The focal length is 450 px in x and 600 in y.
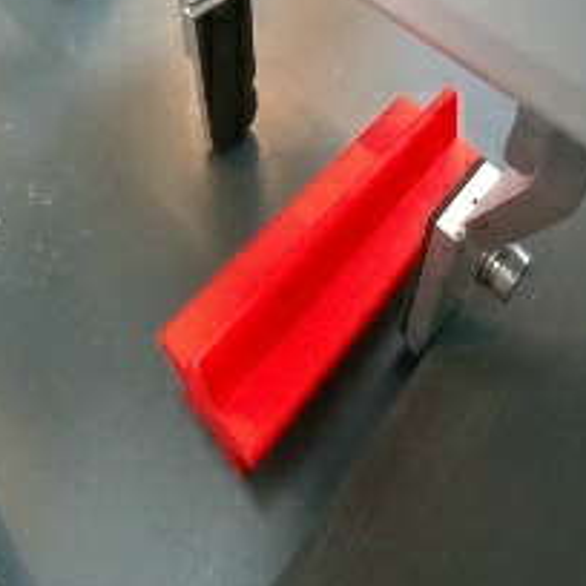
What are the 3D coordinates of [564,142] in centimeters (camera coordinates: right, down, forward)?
(5.0, -2.1, 8.2)

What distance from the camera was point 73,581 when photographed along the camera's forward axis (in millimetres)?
106

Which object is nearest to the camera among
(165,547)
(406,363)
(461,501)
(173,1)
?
(461,501)

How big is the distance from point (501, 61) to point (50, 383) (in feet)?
0.415

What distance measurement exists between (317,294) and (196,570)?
6.1cm

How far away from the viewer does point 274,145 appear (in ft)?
0.563

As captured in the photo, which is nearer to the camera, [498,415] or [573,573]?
[573,573]

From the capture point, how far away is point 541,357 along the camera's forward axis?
0.094m

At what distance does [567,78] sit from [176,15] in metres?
0.189

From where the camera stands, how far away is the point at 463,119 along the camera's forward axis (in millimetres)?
180

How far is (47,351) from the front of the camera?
132 millimetres

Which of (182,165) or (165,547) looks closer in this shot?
(165,547)

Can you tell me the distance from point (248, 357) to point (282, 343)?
1.1cm

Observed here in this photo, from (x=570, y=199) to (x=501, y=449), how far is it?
39 millimetres

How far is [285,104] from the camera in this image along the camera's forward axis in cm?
18.2

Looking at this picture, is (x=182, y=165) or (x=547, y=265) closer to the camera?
(x=547, y=265)

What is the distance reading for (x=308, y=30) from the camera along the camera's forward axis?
0.204 m

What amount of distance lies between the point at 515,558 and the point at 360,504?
0.036 meters

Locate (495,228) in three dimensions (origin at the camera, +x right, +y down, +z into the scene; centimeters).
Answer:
(4.5, -1.1, 10.0)

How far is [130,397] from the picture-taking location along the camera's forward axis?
126mm

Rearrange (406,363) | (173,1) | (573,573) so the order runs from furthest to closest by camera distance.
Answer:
1. (173,1)
2. (406,363)
3. (573,573)

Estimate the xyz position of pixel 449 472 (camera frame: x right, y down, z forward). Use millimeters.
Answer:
(31, 27, 88)

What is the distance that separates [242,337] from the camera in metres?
0.115
